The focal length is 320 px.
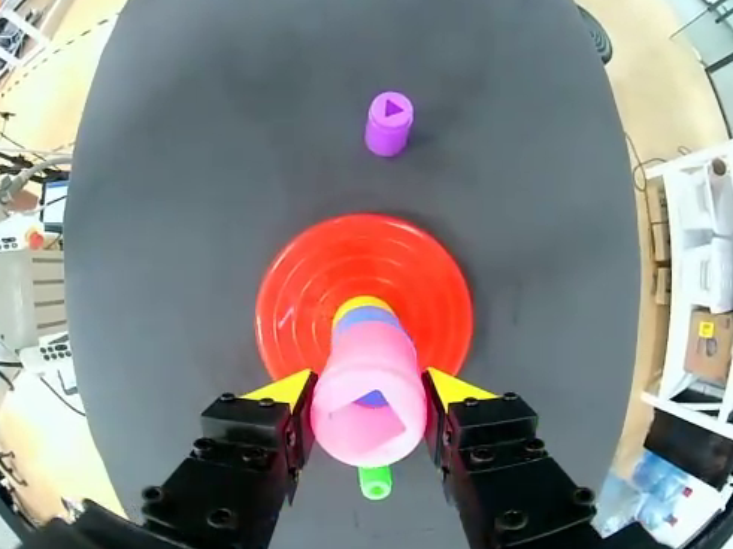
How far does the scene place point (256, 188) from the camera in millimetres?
251

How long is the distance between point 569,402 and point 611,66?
171.4 cm

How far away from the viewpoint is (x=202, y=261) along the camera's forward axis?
25.1 centimetres

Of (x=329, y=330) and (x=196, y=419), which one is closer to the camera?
(x=329, y=330)

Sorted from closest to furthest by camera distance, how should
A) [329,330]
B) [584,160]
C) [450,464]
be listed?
[450,464] → [329,330] → [584,160]

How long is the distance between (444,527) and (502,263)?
0.29m

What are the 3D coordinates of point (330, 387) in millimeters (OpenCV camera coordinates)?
(-11, 35, 94)

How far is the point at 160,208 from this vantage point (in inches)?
9.82

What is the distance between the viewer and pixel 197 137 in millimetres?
249

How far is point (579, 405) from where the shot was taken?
256 millimetres

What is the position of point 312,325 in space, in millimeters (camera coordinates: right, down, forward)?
(-40, 38, 229)

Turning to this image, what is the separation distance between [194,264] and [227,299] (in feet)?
0.15

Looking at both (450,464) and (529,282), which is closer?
(450,464)

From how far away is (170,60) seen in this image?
0.24 meters

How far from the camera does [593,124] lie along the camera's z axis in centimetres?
24.9

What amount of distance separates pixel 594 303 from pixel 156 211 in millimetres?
437

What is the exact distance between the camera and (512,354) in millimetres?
255

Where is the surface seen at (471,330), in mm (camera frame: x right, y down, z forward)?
(87, 48, 253)

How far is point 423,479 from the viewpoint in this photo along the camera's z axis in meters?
0.26

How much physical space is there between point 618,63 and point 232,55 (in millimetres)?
1835

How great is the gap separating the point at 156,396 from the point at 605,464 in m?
0.53

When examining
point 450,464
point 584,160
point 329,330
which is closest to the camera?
point 450,464
